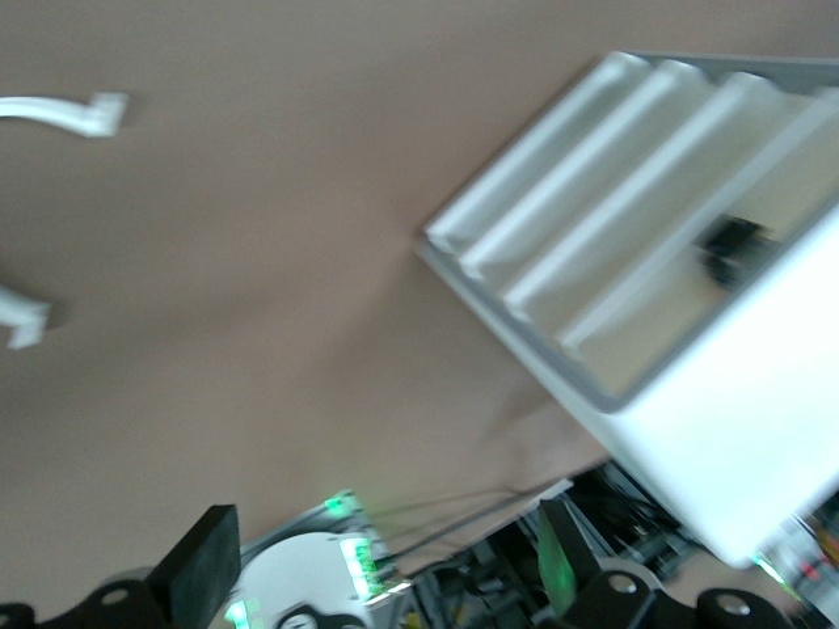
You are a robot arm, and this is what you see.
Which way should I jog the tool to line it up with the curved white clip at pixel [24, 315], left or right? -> Left.
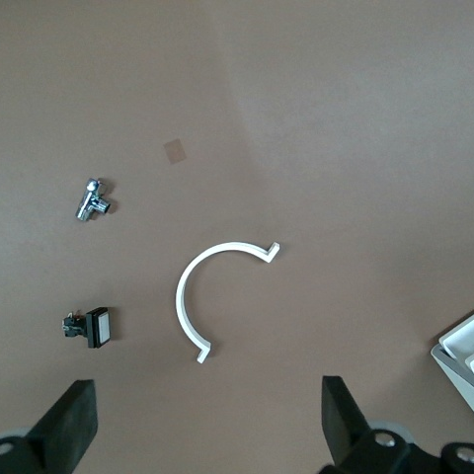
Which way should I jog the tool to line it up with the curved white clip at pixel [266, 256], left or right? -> Right.
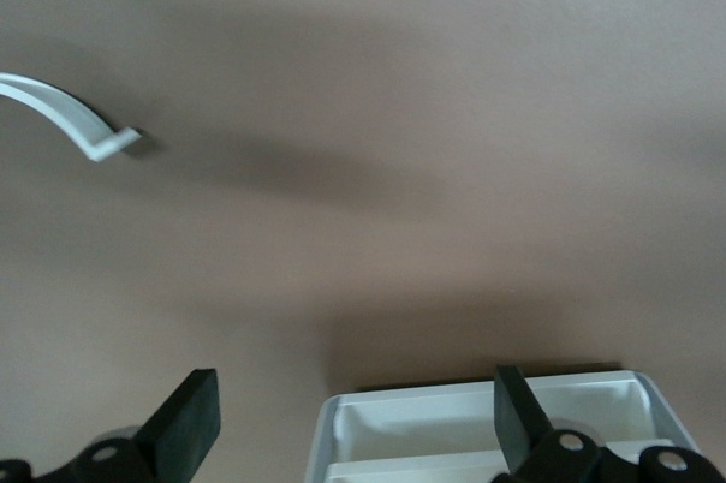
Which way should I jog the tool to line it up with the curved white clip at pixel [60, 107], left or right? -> Left.
